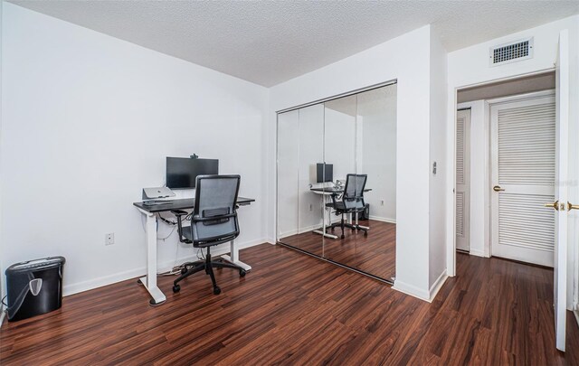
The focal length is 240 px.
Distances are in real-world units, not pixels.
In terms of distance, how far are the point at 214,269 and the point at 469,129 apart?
4.14 meters

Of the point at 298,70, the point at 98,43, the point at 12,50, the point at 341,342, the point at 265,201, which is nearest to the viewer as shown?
the point at 341,342

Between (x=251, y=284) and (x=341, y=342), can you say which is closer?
(x=341, y=342)

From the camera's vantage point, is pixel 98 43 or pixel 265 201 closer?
pixel 98 43

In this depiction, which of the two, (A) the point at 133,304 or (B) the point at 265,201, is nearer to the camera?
(A) the point at 133,304

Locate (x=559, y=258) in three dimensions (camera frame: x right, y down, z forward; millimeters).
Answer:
(1789, 497, 1566)

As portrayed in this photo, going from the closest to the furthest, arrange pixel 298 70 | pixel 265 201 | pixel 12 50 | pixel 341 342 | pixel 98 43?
pixel 341 342, pixel 12 50, pixel 98 43, pixel 298 70, pixel 265 201

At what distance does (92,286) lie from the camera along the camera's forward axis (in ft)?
8.05

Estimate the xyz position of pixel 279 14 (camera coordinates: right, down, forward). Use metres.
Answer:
(-0.09, -1.50, 2.10)

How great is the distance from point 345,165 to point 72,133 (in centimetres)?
300

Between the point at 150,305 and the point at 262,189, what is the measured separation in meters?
2.23

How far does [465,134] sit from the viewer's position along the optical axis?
11.7 feet

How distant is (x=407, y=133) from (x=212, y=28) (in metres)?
2.21

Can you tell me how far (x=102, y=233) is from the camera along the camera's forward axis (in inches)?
98.9

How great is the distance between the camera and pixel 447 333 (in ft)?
5.91

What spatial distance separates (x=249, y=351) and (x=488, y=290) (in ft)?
8.15

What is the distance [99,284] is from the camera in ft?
8.18

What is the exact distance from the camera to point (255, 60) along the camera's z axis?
3002 millimetres

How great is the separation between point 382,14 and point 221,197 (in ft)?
7.48

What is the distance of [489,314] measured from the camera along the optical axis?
204 centimetres

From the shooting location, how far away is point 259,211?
3.95 metres

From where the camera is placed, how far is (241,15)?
6.99 feet

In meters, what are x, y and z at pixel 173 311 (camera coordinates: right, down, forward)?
(-1.03, 1.14, 2.09)
